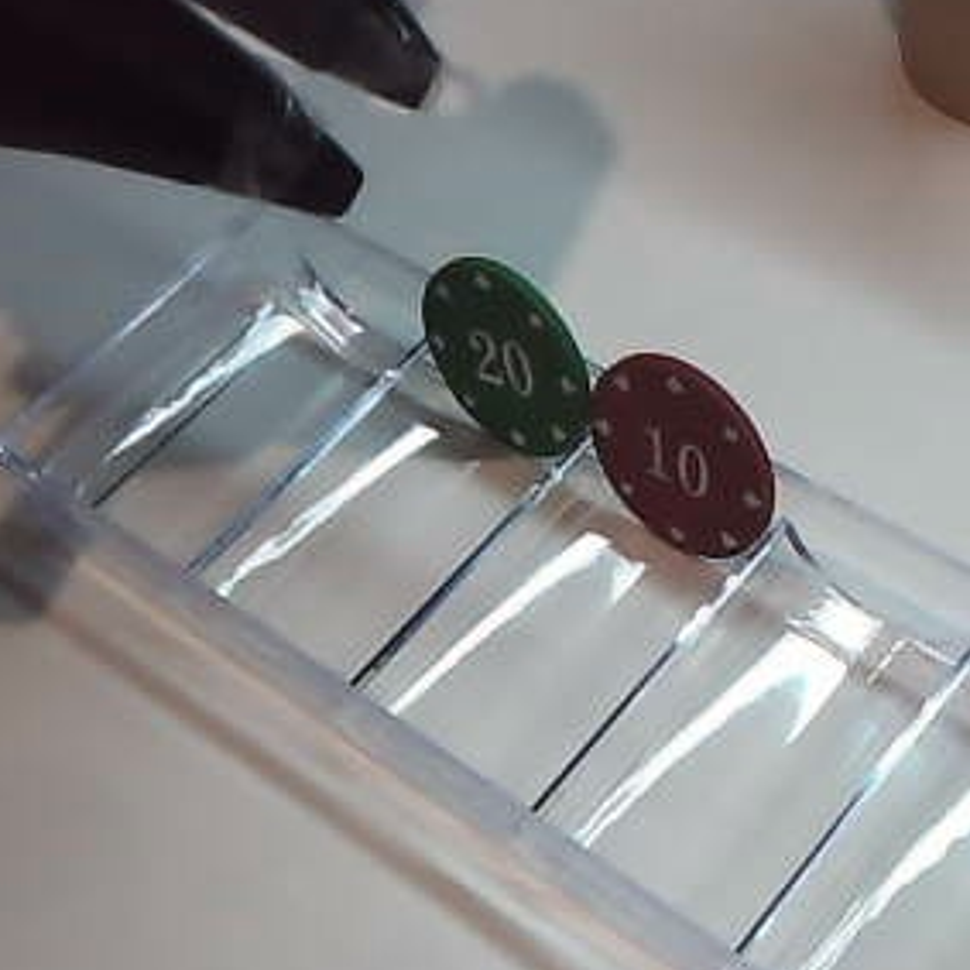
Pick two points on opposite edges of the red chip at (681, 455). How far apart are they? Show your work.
Actual span ≈ 3.7 cm
Edges: (603, 377), (760, 534)
Apparent span = sqrt((760 - 603)^2 + (534 - 377)^2) = 222 px
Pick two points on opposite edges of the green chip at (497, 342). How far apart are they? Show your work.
Actual span ≈ 3.7 cm
Edges: (445, 264), (567, 446)
Apparent span = sqrt((567 - 445)^2 + (446 - 264)^2) = 219 px
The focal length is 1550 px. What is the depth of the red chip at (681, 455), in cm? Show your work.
Depth = focal length * actual span / apparent span = 1550 * 3.7 / 222 = 25.8 cm
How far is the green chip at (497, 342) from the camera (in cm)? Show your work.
Depth = focal length * actual span / apparent span = 1550 * 3.7 / 219 = 26.2 cm
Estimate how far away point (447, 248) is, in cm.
32.5
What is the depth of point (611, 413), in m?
0.27
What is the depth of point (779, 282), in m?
0.31
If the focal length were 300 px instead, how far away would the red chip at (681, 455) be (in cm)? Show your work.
Depth = focal length * actual span / apparent span = 300 * 3.7 / 222 = 5.0 cm
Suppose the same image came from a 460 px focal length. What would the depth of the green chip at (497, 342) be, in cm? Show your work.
Depth = focal length * actual span / apparent span = 460 * 3.7 / 219 = 7.8 cm
